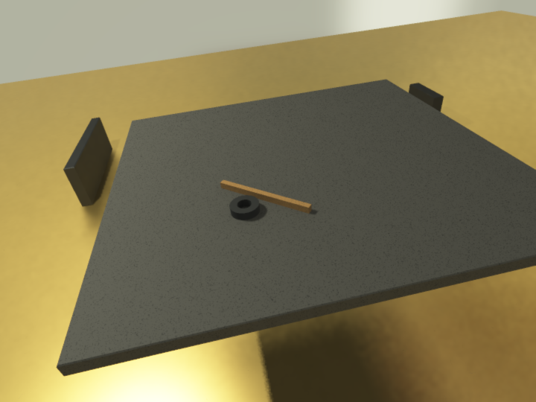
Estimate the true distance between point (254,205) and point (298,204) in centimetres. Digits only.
9.2
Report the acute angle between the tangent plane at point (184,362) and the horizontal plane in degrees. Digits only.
0
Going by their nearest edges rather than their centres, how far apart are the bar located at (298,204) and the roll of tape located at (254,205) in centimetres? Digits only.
1.7
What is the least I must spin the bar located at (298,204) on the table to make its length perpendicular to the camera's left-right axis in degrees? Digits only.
54
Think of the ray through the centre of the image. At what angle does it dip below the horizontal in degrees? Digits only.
36
